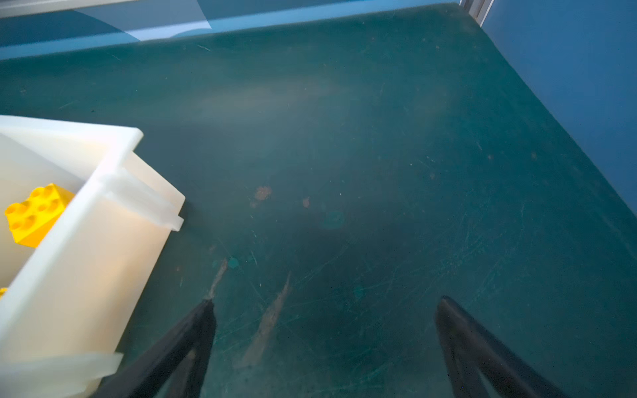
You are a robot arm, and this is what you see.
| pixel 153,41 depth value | 35.6 cm |
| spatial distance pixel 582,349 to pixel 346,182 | 18.9 cm |
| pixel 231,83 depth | 29.4 cm |
